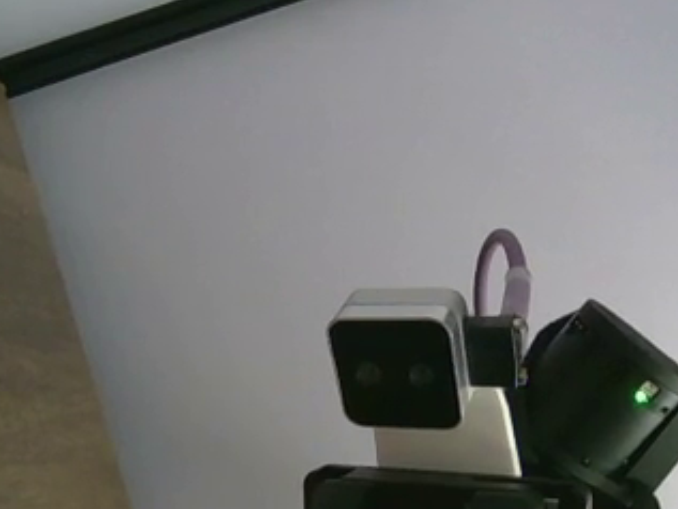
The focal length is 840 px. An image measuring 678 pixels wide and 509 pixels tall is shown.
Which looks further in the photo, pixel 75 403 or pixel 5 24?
pixel 5 24

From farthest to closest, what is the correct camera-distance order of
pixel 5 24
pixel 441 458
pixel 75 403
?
pixel 5 24 → pixel 75 403 → pixel 441 458

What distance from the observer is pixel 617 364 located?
32.3cm

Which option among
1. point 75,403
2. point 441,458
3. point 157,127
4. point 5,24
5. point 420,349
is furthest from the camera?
point 157,127

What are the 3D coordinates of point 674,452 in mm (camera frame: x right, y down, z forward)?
(142, 83, 339)

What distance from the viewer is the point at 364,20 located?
88.9 cm

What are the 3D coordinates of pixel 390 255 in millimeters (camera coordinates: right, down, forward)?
(52, 2, 847)

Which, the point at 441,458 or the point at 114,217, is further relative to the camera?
the point at 114,217

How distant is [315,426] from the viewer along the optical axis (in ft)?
2.710

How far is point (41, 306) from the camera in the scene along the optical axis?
753mm

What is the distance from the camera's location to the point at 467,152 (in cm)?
85.8

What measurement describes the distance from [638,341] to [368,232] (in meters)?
0.533

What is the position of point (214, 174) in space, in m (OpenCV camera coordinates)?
(-0.124, -0.079, 0.874)

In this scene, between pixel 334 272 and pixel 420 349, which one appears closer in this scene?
pixel 420 349

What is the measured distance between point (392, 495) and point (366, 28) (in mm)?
695

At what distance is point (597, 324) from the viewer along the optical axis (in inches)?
13.20

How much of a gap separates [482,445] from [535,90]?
0.642m

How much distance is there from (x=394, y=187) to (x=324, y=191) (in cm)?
7.1

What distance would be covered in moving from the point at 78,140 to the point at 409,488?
713 millimetres

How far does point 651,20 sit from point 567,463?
66.1 cm

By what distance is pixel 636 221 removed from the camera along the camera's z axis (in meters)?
0.831

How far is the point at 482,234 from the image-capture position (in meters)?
0.843

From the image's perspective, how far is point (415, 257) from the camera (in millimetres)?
845
